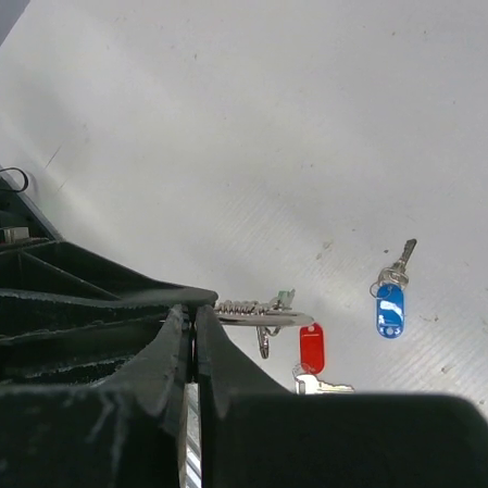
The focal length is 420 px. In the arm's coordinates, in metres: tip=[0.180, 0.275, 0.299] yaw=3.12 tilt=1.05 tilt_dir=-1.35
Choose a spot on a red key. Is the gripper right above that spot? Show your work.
Red key: pixel (311, 334)
Where the gripper would land: (311, 315)
Error right in the image ≈ -0.002 m
Error up in the image ≈ -0.019 m
Image right, in the arm's axes = (cos(yaw), sin(yaw)) = (cos(3.12), sin(3.12)) = (-1.000, 0.022)
Image up, in the arm's axes = (-sin(yaw), cos(yaw)) = (-0.022, -1.000)
Move = error right * image right + error up * image up = -0.002 * (-1.000, 0.022) + (-0.019) * (-0.022, -1.000) = (0.002, 0.019) m
Target = tip + move = (0.180, 0.275) + (0.002, 0.019) = (0.182, 0.294) m
Length of the move = sqrt(0.002^2 + 0.019^2) = 0.019 m
Lined up (within 0.02 m)? 0.019 < 0.02, so yes
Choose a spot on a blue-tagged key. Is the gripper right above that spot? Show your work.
Blue-tagged key: pixel (388, 288)
Where the gripper would land: (311, 315)
Error right in the image ≈ 0.070 m
Error up in the image ≈ 0.024 m
Image right, in the arm's axes = (cos(yaw), sin(yaw)) = (cos(3.12), sin(3.12)) = (-1.000, 0.022)
Image up, in the arm's axes = (-sin(yaw), cos(yaw)) = (-0.022, -1.000)
Move = error right * image right + error up * image up = 0.070 * (-1.000, 0.022) + 0.024 * (-0.022, -1.000) = (-0.071, -0.022) m
Target = tip + move = (0.180, 0.275) + (-0.071, -0.022) = (0.109, 0.253) m
Length of the move = sqrt((-0.071)^2 + (-0.022)^2) = 0.074 m
Lined up (within 0.02 m)? 0.074 >= 0.02, so no
